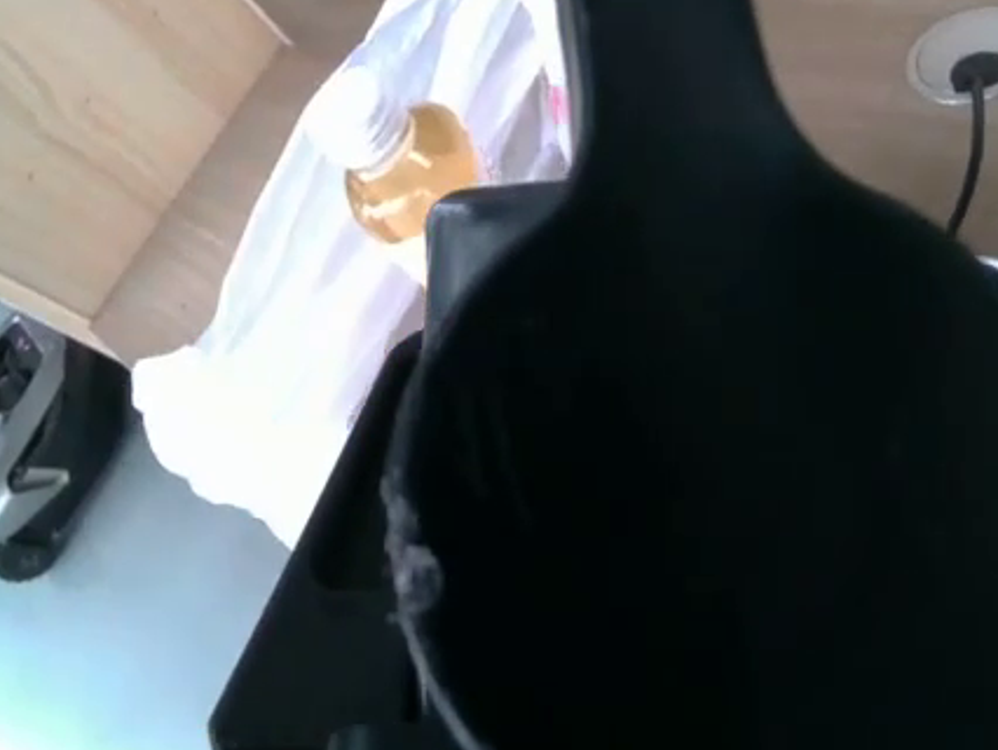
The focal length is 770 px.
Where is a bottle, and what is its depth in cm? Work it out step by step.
Location: (399, 146)
Edge pixels: (350, 207), (446, 111)
Size in the image = √((446 − 350)² + (207 − 111)²) = 136 px
Real size ≈ 6.0 cm
Distance = focal length × real size / size in the image = 770 × 6.0 / 136 = 34.0 cm
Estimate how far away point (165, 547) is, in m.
1.558
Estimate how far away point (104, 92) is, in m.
0.631
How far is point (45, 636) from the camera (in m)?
1.599
